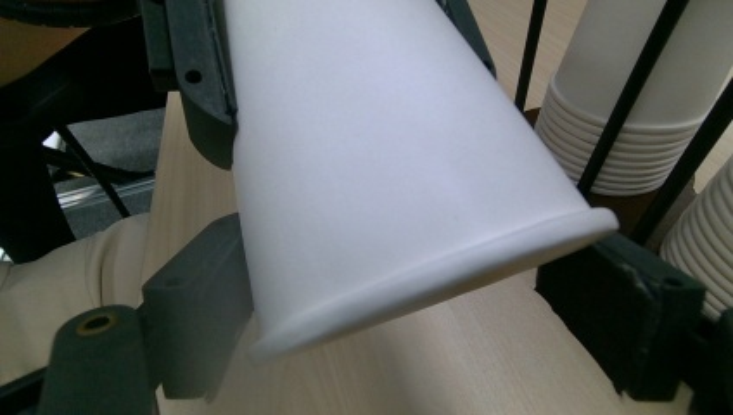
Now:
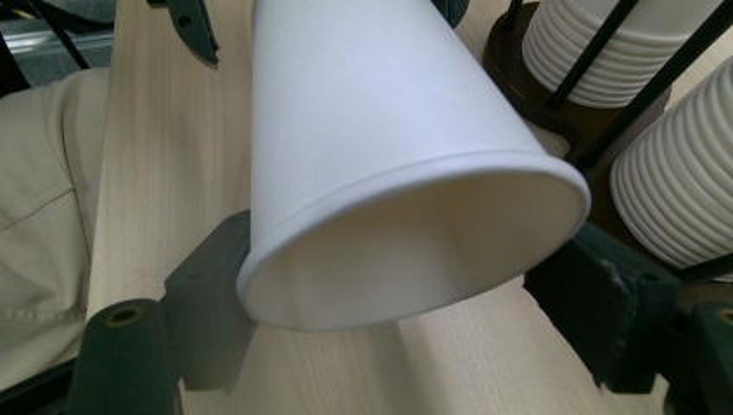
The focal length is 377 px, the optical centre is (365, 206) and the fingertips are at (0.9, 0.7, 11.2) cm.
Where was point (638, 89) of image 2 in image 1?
[665, 172]
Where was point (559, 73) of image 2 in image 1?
[576, 169]
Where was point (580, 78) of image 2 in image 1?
[600, 171]
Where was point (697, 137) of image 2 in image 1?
out of view
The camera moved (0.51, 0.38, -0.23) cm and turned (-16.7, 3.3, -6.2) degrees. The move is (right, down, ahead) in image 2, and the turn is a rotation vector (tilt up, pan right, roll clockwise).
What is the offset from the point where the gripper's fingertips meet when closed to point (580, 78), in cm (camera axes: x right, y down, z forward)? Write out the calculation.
In image 1: (600, 171)
Lens distortion: small
With the camera's turn undone = (600, 171) rotated by (16.7, -3.3, 6.2) degrees = (593, 83)
Shift in x = 593 - 580 = 13 px
Pixels from centre = 593 - 365 = 228 px
Depth = (focal length * move right - pixels from centre * move ahead) / shift = (377 * 0.51 - 228 * (-0.23)) / 13 = (192.27 - (-52.44)) / 13 = 244.71 / 13 = 18.8 cm
Right of the camera = (x - centre x) * depth / focal length = (580 - 365) * 18.8 / 377 = 10.7 cm
Down from the camera = (y - centre y) * depth / focal length = (78 - 206) * 18.8 / 377 = -6.4 cm
From the fingertips = (right, down, depth) - fingertips = (10.7, -6.4, 18.8) - (0.9, 0.7, 11.2) = (9.8, -7.1, 7.6) cm
Between the fingers? no
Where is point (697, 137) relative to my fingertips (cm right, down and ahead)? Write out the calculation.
In image 1: out of view, so can't triangulate
Depth: about 13.4 cm
Right of the camera = (x - centre x) * depth / focal length = (697 - 365) * 13.4 / 377 = 11.8 cm
Down from the camera = (y - centre y) * depth / focal length = (137 - 206) * 13.4 / 377 = -2.5 cm
From the fingertips = (right, down, depth) - fingertips = (11.8, -2.5, 13.4) - (0.9, 0.7, 11.2) = (10.9, -3.2, 2.2) cm
Between the fingers? no
